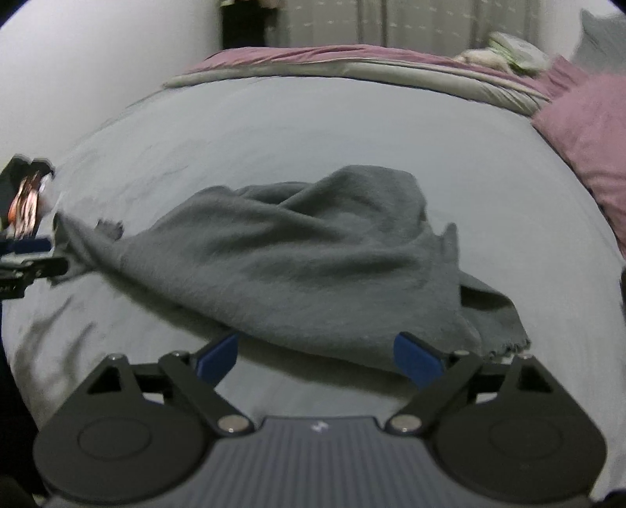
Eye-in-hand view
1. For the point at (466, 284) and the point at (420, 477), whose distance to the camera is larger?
The point at (466, 284)
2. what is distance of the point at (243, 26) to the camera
70 in
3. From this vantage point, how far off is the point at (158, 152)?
21 in
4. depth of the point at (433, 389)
3 in
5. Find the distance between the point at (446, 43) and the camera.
62 in
